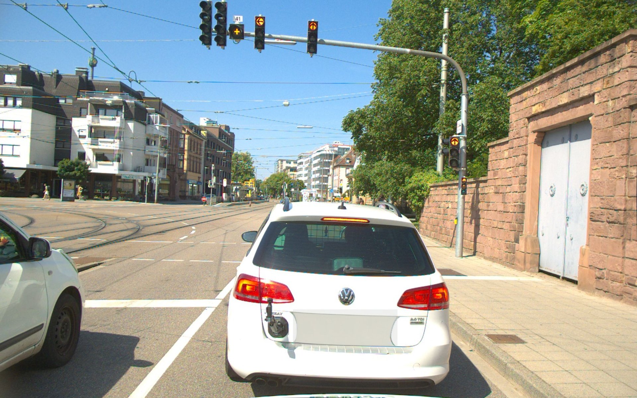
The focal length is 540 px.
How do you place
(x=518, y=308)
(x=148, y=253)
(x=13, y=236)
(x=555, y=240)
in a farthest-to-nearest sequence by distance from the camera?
(x=148, y=253) → (x=555, y=240) → (x=518, y=308) → (x=13, y=236)

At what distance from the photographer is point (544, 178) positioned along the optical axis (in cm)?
1147

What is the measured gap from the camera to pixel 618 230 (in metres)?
8.15

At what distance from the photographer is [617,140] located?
27.2ft

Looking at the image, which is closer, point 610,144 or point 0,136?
point 610,144

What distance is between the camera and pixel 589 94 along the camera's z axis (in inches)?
363

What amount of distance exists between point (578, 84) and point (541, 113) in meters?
1.62

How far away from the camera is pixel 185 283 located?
8.95 meters

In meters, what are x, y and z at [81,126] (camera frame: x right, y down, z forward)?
(-31.52, -8.65, 69.73)

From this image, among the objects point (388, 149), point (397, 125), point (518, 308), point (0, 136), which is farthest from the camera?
point (0, 136)

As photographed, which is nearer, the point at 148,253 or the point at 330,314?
the point at 330,314

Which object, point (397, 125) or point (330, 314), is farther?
point (397, 125)

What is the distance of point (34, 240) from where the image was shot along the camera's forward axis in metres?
4.12

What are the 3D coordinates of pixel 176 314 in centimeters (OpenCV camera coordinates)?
(-183, 140, 664)

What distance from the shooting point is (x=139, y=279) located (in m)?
9.47

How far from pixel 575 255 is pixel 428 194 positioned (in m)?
11.5

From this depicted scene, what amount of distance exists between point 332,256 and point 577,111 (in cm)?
782

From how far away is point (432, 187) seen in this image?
21.0 m

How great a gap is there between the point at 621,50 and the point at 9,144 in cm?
6945

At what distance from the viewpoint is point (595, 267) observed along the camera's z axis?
878 cm

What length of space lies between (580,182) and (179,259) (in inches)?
335

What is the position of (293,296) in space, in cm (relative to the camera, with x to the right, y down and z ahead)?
(-21, 66, 367)

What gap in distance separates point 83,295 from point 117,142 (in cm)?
6789
